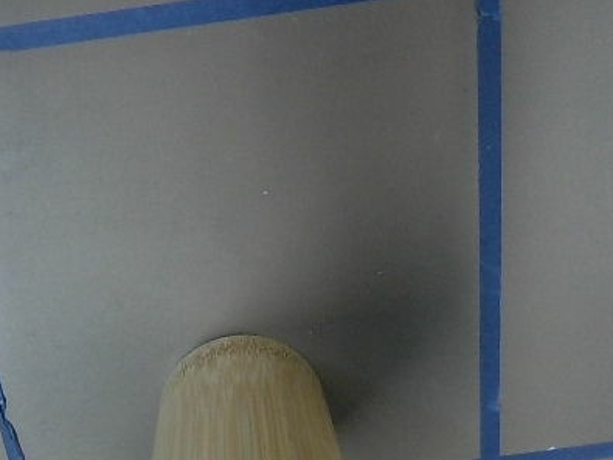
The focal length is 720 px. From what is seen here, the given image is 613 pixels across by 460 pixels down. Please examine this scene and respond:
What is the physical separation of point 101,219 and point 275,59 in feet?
0.336

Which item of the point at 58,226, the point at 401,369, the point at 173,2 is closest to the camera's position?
the point at 173,2

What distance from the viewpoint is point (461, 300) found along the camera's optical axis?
346mm

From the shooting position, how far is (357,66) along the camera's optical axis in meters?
0.307

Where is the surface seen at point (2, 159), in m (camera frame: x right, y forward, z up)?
(-0.130, 0.301, 0.031)

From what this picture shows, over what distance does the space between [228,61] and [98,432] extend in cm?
19.0

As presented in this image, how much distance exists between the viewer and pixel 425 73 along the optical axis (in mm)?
311

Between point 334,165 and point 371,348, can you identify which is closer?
point 334,165

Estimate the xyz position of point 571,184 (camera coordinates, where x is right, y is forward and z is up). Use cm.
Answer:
(11.7, 33.4, 2.0)

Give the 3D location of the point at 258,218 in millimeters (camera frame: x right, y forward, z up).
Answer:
(-22, 322, 5)

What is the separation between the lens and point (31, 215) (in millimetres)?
310

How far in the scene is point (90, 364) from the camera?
336mm

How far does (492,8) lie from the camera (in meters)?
0.306

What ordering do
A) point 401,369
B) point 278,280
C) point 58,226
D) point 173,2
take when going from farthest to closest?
point 401,369 → point 278,280 → point 58,226 → point 173,2

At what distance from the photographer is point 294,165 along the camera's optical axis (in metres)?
0.317

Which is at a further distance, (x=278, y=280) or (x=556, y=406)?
(x=556, y=406)

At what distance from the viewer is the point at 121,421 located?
0.347 m

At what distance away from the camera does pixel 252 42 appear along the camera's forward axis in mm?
299

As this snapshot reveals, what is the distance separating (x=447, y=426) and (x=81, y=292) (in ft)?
0.633

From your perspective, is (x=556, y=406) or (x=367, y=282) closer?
(x=367, y=282)

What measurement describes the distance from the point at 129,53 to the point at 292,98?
0.070m

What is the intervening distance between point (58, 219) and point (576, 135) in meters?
0.230

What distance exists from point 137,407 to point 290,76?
6.84 inches
